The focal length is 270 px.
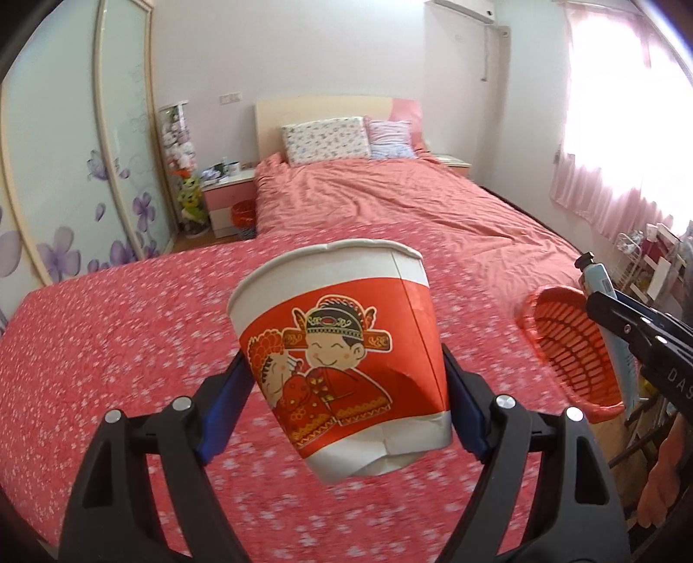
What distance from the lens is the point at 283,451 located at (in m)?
0.199

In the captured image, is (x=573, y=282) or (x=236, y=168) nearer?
(x=573, y=282)

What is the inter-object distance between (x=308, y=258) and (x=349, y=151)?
6.748 feet

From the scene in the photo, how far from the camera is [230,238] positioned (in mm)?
1895

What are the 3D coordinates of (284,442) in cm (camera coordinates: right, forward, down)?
(-5.4, 20.5, 14.4)

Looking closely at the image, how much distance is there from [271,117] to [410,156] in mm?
1179

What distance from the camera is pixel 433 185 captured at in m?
1.533

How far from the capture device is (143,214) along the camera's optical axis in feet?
4.575

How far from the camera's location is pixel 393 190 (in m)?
1.450

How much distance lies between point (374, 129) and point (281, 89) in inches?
33.18

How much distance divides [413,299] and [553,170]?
285.4 centimetres

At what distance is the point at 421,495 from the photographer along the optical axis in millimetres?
164

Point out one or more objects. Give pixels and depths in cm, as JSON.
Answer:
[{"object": "dented red-and-white paper cup", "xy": [342, 347], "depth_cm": 8.1}]

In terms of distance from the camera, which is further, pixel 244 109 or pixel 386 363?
pixel 244 109

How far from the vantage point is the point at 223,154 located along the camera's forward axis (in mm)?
1850

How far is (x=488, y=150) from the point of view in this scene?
8.345 ft

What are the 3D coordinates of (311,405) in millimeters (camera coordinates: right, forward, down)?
(-11, 77, 38)

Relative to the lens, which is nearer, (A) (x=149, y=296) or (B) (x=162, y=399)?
(B) (x=162, y=399)
